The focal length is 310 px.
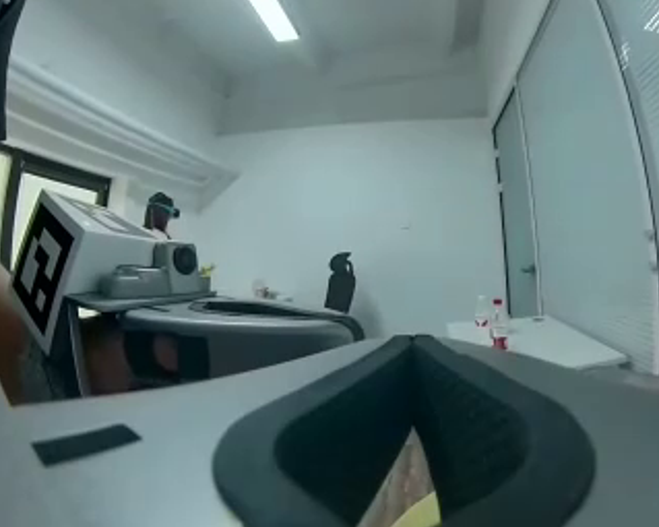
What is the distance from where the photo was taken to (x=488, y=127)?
258.5cm

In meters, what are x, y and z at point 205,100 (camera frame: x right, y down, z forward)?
(-1.503, -1.764, 3.284)

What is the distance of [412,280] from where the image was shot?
2869mm

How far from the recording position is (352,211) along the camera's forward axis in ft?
9.974

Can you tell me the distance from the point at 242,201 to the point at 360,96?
170.7 cm

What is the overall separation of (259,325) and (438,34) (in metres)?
3.446

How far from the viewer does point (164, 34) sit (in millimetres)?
2480

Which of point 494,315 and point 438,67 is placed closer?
point 494,315

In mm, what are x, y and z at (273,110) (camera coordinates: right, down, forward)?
(-698, -1683, 3329)

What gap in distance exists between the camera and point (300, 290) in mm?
3205

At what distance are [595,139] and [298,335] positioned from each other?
1.341m

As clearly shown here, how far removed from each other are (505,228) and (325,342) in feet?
9.293

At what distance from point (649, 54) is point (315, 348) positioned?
1117 millimetres

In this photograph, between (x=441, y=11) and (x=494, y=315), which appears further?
(x=441, y=11)

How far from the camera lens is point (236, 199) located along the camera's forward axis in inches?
135.66

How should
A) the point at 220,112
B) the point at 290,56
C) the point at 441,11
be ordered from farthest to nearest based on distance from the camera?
the point at 220,112 → the point at 290,56 → the point at 441,11

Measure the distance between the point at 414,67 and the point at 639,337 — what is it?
3184 mm

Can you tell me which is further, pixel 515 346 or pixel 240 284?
pixel 240 284

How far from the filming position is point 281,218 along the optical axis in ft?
10.732

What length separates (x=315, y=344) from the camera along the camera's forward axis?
0.478 ft

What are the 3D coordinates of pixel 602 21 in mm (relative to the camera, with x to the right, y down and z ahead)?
(923, -810, 599)

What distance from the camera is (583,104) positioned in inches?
35.04

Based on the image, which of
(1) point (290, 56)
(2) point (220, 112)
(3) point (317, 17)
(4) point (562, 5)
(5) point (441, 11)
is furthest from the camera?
(2) point (220, 112)
